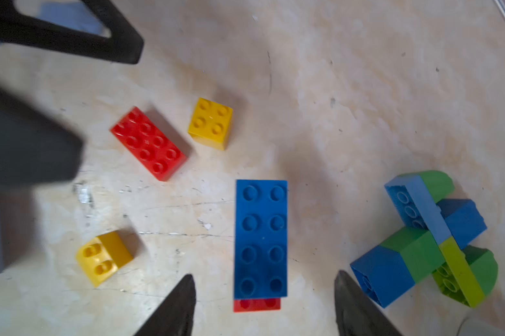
If a person looks straight into the lens, is the long blue lego brick @ (261, 237) on their left side relative to the oblong red brick @ (148, 143)?
yes
Looking at a see-through print of this image from behind, is the oblong red brick @ (148, 143) to the right or left of the long blue lego brick @ (261, 237)?
right
Suppose the photo is turned upside down. Does the square yellow brick @ (211, 122) end up nearer the top than the long blue lego brick @ (261, 237)?
no
